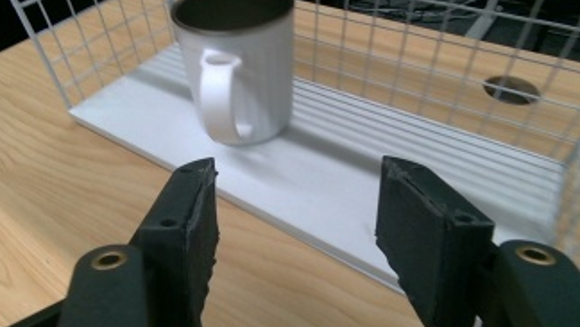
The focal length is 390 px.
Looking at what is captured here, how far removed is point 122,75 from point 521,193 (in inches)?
14.57

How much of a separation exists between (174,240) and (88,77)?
0.419 meters

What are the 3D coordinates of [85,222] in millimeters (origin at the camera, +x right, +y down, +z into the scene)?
(-153, 44, 282)

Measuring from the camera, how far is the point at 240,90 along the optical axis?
0.270m

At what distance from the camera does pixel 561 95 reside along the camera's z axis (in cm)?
37.6

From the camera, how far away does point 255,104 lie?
284 millimetres

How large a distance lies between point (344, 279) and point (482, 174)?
0.130 m

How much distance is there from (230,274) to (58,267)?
0.119 metres

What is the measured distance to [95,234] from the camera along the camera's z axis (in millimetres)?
274

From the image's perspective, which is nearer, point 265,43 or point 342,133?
point 265,43

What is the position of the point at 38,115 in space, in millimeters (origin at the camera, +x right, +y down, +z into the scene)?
(-254, -49, 376)

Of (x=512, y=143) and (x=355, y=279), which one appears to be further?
(x=512, y=143)

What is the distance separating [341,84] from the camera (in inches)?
15.58

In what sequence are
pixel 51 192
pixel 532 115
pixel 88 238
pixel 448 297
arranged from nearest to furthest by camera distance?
pixel 448 297
pixel 88 238
pixel 51 192
pixel 532 115

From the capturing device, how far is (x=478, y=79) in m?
0.404

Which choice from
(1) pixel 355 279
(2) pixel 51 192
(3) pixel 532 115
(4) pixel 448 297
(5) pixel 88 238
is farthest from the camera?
(3) pixel 532 115

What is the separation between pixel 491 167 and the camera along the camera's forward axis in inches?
11.64

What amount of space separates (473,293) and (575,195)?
0.262 meters

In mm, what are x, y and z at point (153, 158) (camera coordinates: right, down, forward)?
(-113, -4, 314)

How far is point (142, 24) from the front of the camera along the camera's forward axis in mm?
512

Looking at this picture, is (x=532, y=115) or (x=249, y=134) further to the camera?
(x=532, y=115)

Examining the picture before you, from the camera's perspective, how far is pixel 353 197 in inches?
10.88

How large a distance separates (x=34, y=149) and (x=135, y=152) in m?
0.099
